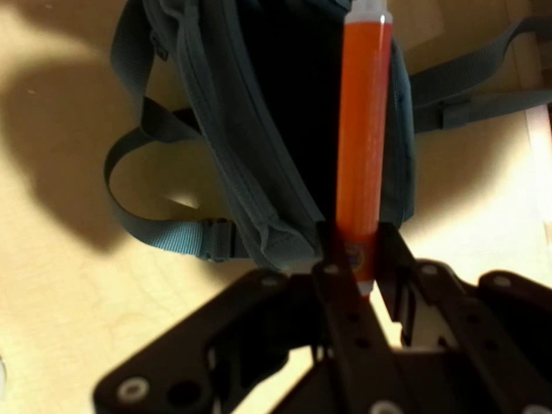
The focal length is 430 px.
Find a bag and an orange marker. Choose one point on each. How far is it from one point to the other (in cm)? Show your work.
Bag: at (255, 109), depth ≈ 20.0 cm
Orange marker: at (367, 32), depth ≈ 13.9 cm
Difference in the image plane ≈ 4.1 cm
Depth difference = 20.0 - 13.9 = 6.1 cm
Distance = √(difference in the image plane² + depth difference²) = √(4.1² + 6.1²) = 7.3 cm
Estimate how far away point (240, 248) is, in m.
0.290
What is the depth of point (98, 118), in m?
0.345
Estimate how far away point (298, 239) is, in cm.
22.6
